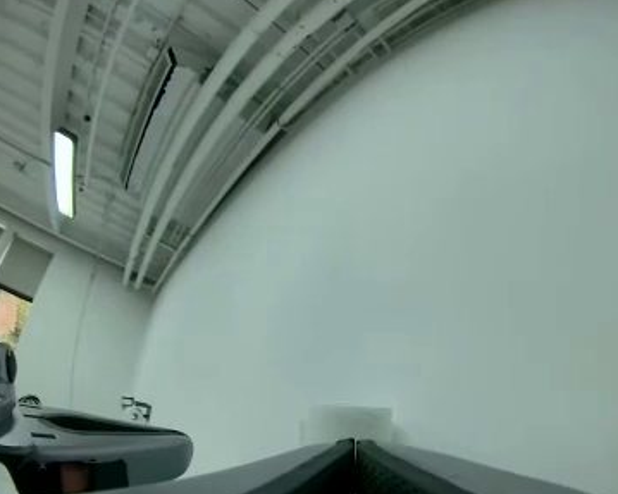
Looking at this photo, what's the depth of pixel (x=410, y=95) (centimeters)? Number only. 71.2
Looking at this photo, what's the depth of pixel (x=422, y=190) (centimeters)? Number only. 45.1
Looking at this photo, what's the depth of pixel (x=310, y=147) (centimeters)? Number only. 112.9
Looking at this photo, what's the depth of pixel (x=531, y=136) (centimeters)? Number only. 32.4
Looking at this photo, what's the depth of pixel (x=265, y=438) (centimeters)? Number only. 42.6
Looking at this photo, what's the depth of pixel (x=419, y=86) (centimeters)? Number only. 70.6
